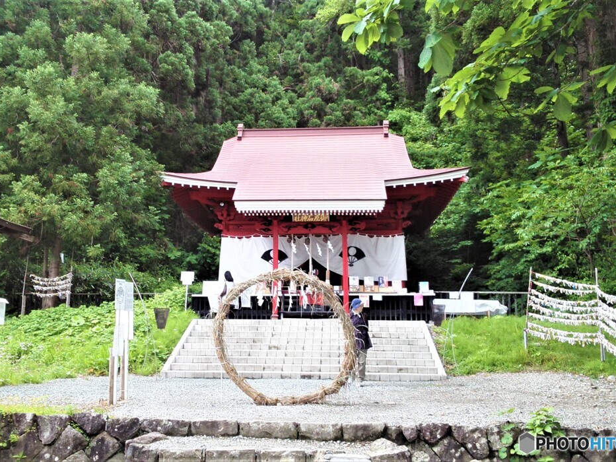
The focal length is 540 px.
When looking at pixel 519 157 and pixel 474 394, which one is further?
pixel 519 157

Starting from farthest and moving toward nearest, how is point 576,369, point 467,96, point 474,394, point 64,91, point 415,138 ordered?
point 415,138, point 64,91, point 576,369, point 474,394, point 467,96

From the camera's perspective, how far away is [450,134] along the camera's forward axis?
20.1 metres

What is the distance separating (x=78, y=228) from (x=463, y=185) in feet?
40.9

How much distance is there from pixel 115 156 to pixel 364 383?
1050cm

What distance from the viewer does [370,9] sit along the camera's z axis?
169 inches

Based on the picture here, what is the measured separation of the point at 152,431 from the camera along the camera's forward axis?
5.48 meters

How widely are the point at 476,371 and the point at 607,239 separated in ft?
17.7

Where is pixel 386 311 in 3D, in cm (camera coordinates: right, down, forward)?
(181, 184, 1246)

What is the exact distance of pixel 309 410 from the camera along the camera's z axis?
6361mm

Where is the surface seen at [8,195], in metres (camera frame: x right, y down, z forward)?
(-8.08, -0.97, 14.42)

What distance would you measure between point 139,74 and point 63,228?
748 cm

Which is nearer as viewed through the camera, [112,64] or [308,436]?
[308,436]

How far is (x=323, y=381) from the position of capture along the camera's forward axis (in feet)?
29.8

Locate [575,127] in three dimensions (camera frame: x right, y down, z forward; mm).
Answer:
(8197, -3190, 16743)

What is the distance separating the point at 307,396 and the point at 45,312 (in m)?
9.25

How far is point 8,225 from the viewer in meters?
9.76

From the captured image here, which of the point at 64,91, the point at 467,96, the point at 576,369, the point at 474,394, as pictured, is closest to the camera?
the point at 467,96

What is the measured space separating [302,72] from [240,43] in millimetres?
3018

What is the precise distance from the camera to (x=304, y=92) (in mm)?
23564

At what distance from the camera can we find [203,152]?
21.7 meters

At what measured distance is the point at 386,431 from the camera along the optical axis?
5385mm

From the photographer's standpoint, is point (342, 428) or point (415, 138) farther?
point (415, 138)
